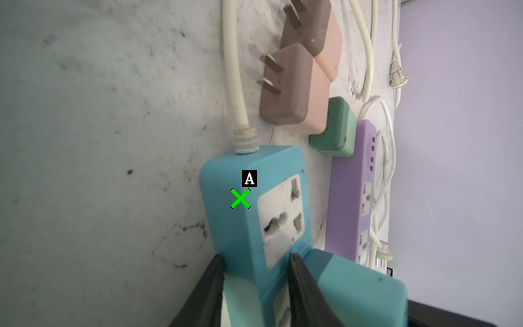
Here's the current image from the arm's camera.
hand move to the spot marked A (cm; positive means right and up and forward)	(-0.6, 4.2, -0.2)
